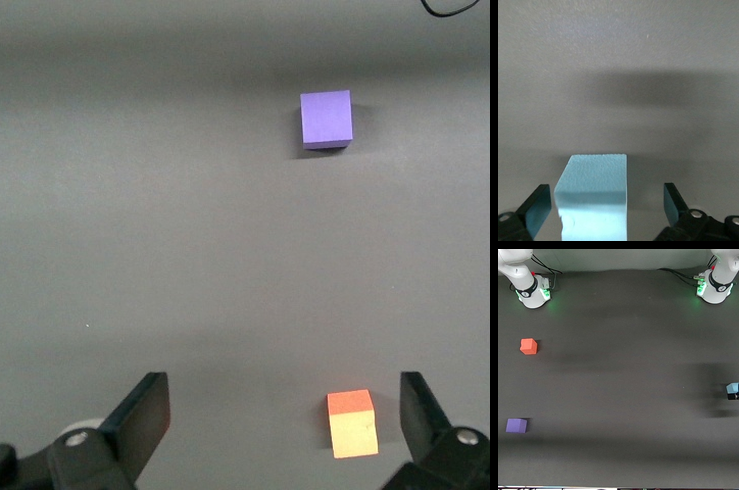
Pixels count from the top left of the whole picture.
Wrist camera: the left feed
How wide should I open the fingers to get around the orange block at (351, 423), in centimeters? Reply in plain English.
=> The orange block at (351, 423) has a width of 6.3cm.
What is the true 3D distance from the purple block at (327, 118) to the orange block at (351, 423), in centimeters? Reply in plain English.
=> From the purple block at (327, 118) to the orange block at (351, 423) it is 39.7cm.
